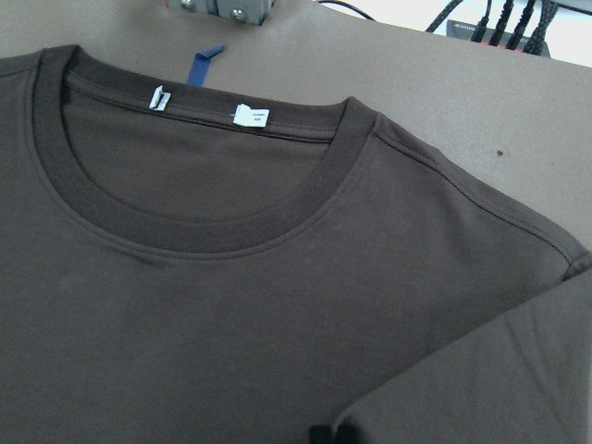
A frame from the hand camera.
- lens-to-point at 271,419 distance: 19.4 centimetres
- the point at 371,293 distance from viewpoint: 21.7 centimetres
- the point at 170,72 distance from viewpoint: 25.8 centimetres
